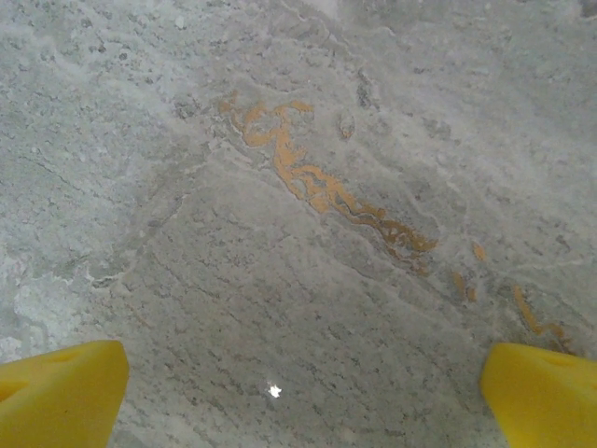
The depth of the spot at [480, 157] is 9 cm.
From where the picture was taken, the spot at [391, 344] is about 10 cm away.
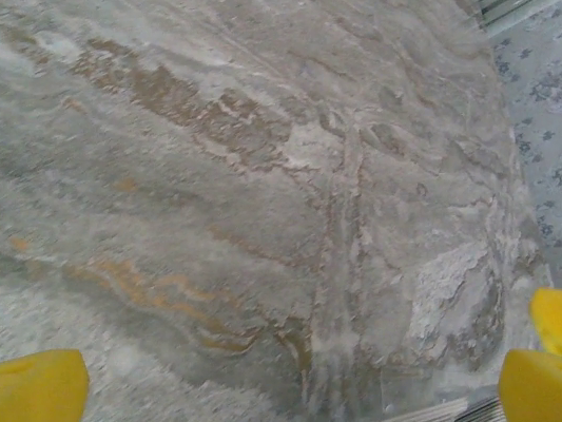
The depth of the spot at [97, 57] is 19 cm.
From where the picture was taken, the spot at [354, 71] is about 31 cm away.
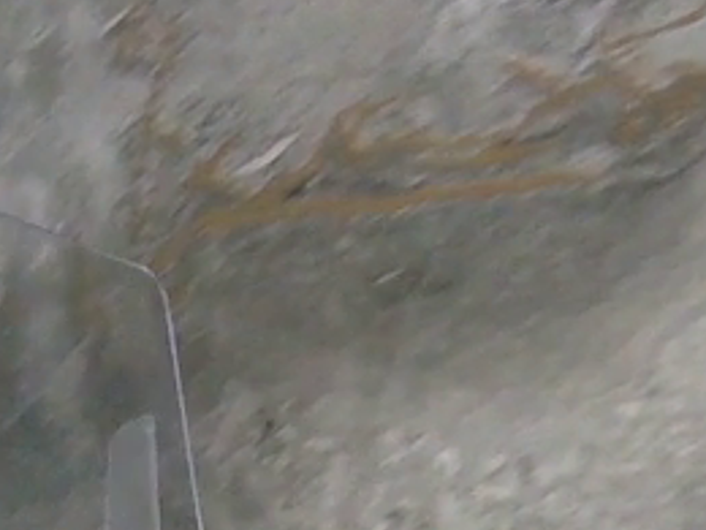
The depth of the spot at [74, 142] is 17 cm.
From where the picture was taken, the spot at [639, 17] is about 14 cm away.
